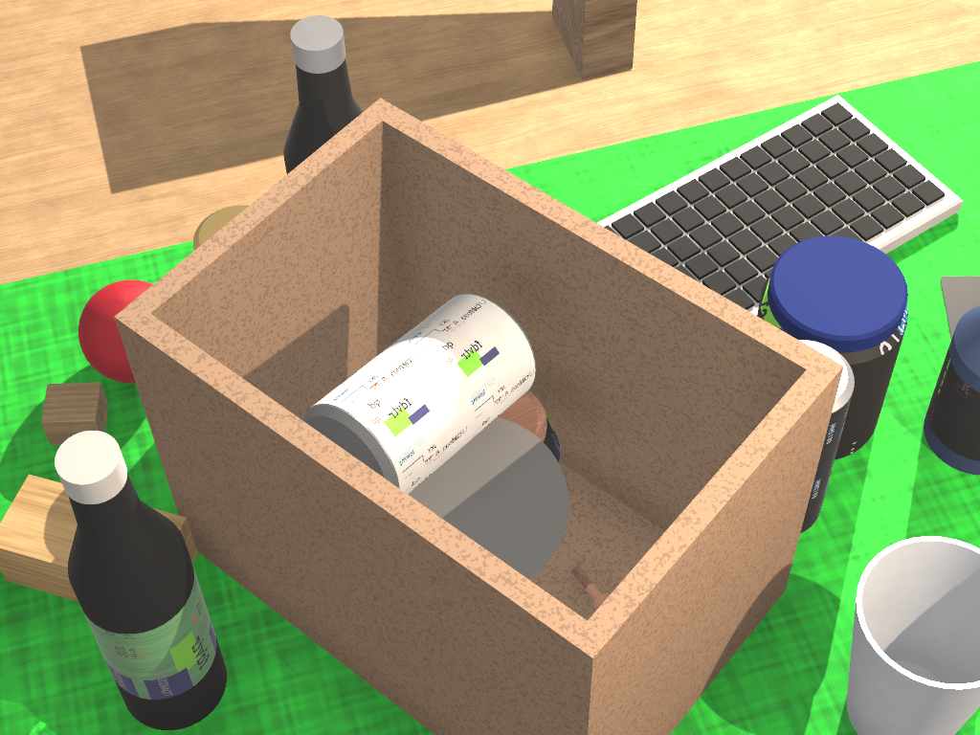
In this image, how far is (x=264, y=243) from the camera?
85.6 cm

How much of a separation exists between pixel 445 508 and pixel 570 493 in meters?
0.135

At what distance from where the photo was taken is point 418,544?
73.5 centimetres

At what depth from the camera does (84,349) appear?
1.022 metres

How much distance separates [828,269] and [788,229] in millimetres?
171

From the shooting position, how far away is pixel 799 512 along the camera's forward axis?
2.863 ft

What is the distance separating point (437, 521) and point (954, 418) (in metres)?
0.391

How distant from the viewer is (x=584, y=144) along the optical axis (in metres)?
2.438

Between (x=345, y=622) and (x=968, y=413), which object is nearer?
(x=345, y=622)

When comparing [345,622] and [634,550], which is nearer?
[345,622]

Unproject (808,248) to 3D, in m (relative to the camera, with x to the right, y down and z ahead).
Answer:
(0.187, -0.070, 0.950)

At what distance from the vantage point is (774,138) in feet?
3.795

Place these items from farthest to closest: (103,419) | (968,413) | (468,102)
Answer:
(468,102), (103,419), (968,413)

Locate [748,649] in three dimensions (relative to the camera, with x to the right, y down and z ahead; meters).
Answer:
(0.150, 0.163, 0.932)

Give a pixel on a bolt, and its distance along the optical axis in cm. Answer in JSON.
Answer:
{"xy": [590, 587], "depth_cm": 94.6}

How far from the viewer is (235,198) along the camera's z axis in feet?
7.821

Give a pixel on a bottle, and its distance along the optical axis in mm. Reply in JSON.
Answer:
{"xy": [139, 590], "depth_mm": 793}

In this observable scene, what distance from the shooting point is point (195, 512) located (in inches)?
36.59

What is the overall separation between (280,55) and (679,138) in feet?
4.930
